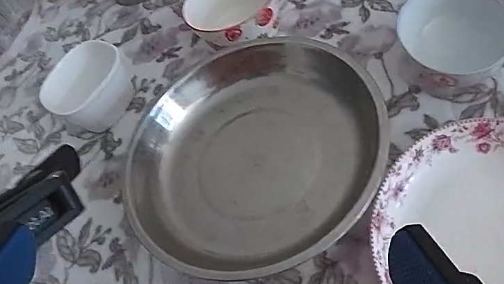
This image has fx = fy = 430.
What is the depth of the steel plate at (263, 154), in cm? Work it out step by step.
Real span: about 22.7 cm
Edge pixels: (140, 238), (374, 82)
Span in the image = sqrt((374 - 140)^2 + (238 - 82)^2) = 281 px
Depth = focal length * real span / span in the image = 430 * 22.7 / 281 = 34.7 cm
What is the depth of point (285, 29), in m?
0.49
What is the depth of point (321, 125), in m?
0.36
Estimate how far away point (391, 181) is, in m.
0.30
